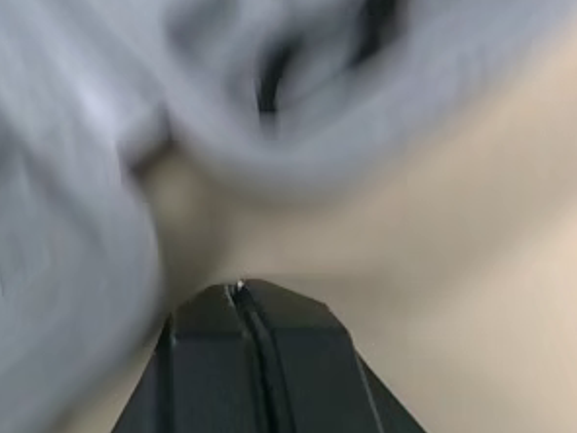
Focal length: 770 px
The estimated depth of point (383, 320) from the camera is 9.7 centimetres.
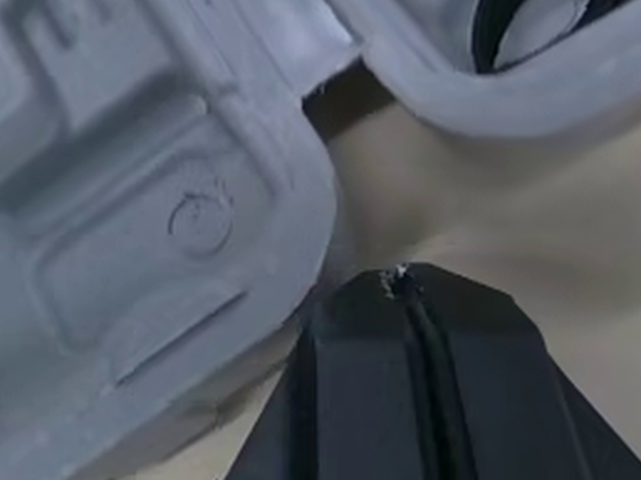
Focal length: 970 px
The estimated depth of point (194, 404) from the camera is 10.0 centimetres.
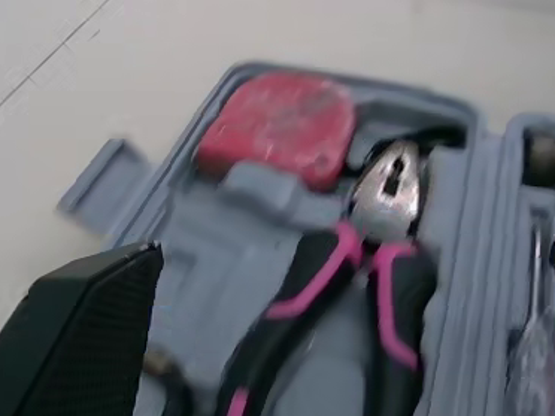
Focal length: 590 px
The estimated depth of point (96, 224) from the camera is 23.6 centimetres.
